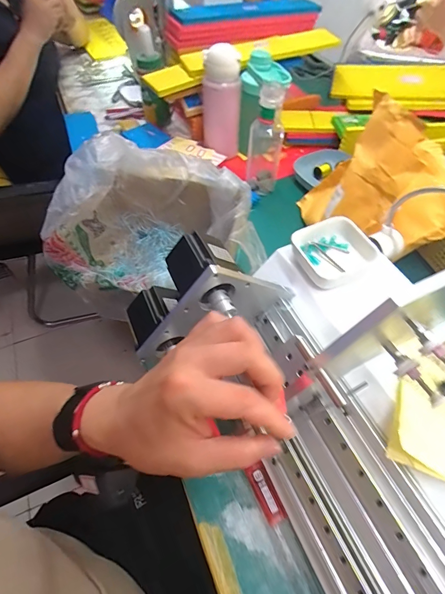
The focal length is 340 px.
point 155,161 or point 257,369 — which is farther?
point 155,161

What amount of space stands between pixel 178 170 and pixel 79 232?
17.0cm

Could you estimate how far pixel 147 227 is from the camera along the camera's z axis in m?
0.584

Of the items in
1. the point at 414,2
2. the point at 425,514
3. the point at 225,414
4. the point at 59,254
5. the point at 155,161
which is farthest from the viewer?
the point at 414,2

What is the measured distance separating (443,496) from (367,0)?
1148 millimetres

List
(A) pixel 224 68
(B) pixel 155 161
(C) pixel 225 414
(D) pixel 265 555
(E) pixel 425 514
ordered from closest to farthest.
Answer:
(C) pixel 225 414 → (E) pixel 425 514 → (D) pixel 265 555 → (B) pixel 155 161 → (A) pixel 224 68

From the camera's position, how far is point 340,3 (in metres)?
0.949

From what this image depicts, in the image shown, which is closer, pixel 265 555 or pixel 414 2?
pixel 265 555

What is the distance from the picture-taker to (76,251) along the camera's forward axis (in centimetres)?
47.1

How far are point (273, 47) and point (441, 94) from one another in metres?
0.411

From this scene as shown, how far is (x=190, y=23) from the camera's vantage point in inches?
28.33

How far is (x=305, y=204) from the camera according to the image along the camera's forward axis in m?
0.675

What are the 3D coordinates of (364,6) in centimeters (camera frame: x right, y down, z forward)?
(37.6, -77.0, 90.4)

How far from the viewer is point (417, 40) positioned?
44.52 inches

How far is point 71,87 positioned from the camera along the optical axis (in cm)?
98.4

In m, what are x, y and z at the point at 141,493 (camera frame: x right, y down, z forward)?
(-0.122, 0.297, 0.516)

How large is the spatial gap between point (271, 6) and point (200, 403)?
0.940m

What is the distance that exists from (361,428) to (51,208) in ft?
1.548

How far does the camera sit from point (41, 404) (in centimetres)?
34.9

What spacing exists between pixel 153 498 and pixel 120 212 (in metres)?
0.450

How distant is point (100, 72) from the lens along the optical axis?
1.070 meters

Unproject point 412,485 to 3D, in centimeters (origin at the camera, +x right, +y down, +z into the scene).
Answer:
(16.2, 16.1, 29.1)

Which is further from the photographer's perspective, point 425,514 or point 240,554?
point 240,554
